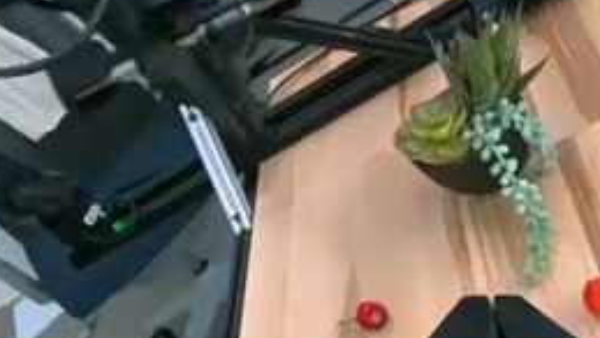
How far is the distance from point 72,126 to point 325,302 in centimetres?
144.7

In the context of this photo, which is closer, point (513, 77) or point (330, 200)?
point (513, 77)

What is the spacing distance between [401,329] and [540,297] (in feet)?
0.366

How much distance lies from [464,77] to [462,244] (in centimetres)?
12.8

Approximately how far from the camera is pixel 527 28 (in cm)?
71.5

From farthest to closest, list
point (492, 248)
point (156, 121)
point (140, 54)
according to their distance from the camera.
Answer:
point (156, 121) > point (492, 248) > point (140, 54)

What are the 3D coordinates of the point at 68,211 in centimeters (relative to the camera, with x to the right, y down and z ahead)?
(-26.6, 5.2, 94.4)

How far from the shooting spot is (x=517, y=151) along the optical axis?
1.797ft

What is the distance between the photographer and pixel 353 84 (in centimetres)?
82.5

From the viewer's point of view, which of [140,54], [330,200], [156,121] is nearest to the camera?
[140,54]

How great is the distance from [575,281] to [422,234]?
0.157 meters

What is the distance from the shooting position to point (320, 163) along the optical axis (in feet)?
2.582

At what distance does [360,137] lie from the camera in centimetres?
77.0

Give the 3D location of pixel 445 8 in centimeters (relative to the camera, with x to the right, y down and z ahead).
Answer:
(15.8, -17.2, 79.5)

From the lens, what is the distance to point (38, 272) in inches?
68.77

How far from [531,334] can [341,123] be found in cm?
73.3

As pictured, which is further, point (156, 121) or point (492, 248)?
point (156, 121)

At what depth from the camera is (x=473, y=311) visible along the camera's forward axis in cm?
9.6

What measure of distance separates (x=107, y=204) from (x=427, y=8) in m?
0.459

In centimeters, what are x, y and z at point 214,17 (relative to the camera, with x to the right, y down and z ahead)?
(-5.0, -9.4, 48.7)

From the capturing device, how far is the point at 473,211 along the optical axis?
58.6 cm

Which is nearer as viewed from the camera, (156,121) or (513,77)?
(513,77)

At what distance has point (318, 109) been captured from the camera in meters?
0.837
